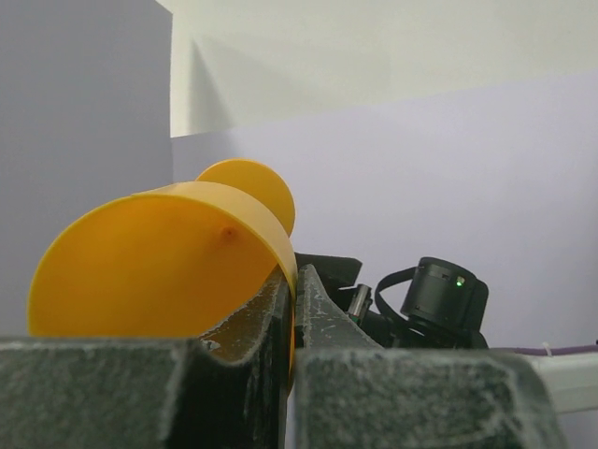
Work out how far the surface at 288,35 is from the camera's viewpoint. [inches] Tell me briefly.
The depth of the surface at 288,35 is 40.6 in.
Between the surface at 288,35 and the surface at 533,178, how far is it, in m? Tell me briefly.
As the crow flies, the surface at 533,178 to the surface at 288,35 is 0.680 m.
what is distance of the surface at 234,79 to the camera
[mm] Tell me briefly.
In this image, the depth of the surface at 234,79 is roughly 1073 mm.
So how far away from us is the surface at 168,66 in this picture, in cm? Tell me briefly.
The surface at 168,66 has a depth from the camera of 106.0 cm.
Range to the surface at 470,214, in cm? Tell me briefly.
In camera coordinates, the surface at 470,214 has a depth of 77.2 cm.
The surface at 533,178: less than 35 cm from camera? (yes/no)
no
